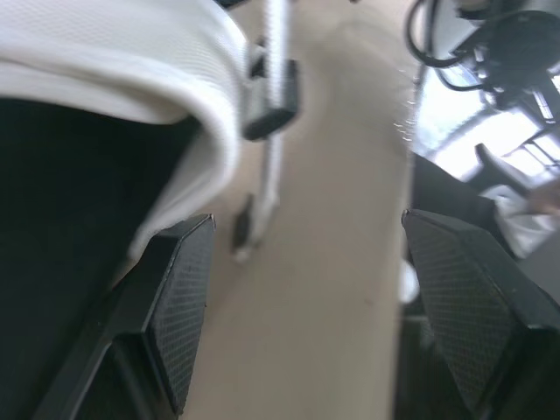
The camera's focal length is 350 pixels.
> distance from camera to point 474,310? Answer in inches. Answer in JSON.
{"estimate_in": 2.6}
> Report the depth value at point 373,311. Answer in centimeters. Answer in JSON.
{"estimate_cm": 15.8}
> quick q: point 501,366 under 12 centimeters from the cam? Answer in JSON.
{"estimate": true}
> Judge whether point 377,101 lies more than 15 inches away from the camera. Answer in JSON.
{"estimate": false}
